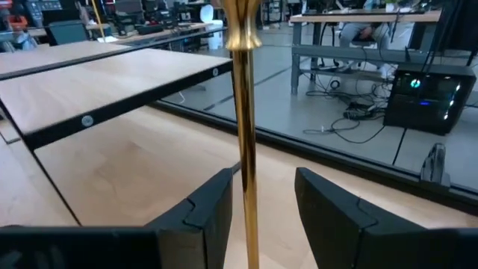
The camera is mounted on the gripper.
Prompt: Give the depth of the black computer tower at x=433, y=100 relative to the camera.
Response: The camera is 72.0 inches from the black computer tower at x=433, y=100.

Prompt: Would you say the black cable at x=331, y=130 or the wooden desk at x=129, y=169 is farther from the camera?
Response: The black cable sits farther back.

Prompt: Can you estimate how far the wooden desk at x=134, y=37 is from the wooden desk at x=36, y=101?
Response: Looks like 92.7 inches.

